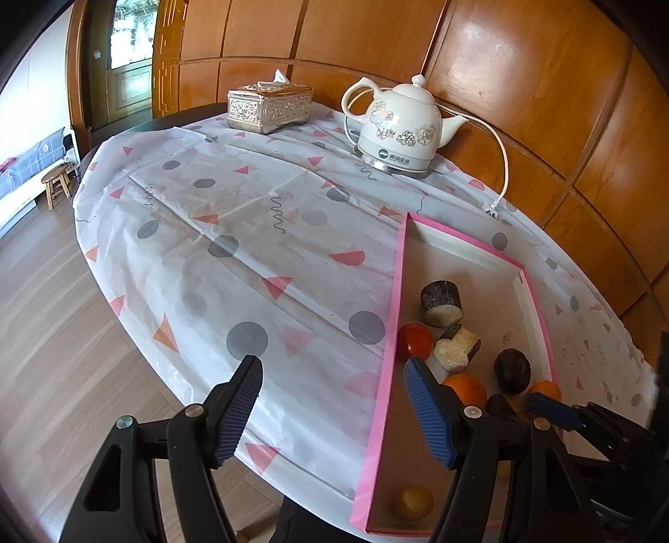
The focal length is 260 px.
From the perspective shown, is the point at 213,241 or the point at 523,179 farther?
the point at 523,179

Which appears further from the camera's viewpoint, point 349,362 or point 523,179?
point 523,179

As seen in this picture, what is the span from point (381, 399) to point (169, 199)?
311mm

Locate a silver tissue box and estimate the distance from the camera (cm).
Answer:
(269,106), 39.4 cm

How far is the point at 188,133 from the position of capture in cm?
39.5

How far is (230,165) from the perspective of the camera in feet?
1.09

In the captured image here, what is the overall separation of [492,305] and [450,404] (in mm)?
223

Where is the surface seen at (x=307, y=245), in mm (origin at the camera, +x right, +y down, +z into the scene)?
(-25, -45, 249)

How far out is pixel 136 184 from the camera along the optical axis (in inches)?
10.45

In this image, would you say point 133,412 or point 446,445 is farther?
point 133,412

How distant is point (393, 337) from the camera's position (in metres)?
0.17

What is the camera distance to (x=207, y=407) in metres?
0.07

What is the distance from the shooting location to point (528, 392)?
0.17 m

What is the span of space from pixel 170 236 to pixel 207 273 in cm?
7.1

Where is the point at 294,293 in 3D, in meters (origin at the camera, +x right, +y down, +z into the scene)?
(-0.031, 0.002, 0.208)

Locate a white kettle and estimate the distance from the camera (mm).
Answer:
(402, 125), 346 mm

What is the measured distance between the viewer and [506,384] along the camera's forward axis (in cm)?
17.3

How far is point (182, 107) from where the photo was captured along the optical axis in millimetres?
831

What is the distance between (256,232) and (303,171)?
147 mm

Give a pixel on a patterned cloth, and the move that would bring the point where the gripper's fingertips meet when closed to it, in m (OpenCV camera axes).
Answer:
(251, 234), offset (-0.080, -0.091, 0.111)
